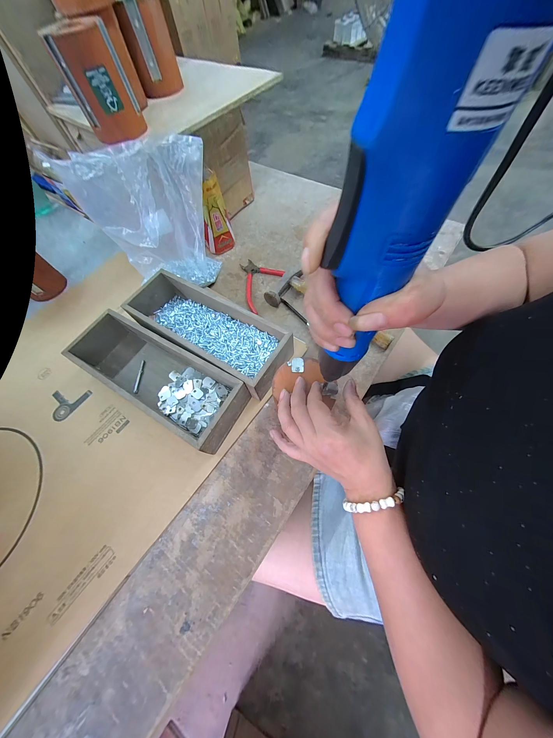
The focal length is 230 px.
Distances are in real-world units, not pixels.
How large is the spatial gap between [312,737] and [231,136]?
4.935 feet

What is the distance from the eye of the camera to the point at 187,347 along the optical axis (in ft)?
1.141

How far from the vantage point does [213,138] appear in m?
0.450

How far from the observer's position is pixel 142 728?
238 mm

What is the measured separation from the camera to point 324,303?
14.0cm

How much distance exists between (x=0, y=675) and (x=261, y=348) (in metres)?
0.473

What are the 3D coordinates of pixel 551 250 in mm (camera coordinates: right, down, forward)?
(242, -104, 205)

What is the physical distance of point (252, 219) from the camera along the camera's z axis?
577mm

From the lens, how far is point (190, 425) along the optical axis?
34.0cm

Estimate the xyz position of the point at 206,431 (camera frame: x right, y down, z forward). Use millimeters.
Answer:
(-86, 77, 288)

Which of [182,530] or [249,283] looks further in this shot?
[249,283]

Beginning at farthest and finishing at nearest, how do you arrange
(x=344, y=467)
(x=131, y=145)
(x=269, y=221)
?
(x=269, y=221) > (x=131, y=145) > (x=344, y=467)

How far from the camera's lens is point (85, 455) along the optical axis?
35.1 centimetres

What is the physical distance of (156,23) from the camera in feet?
1.218

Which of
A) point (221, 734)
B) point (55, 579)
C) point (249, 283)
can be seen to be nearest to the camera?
point (55, 579)

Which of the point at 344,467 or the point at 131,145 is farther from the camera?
the point at 131,145

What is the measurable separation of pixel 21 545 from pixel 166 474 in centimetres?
19.5

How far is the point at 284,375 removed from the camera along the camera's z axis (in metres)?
0.287

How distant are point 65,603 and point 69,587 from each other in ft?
0.049

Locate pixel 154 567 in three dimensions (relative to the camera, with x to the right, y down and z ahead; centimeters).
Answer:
(-15.5, 25.1, 29.6)

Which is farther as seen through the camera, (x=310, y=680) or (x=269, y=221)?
(x=310, y=680)

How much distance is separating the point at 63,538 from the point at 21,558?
54 millimetres

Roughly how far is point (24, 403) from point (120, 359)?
0.172 meters
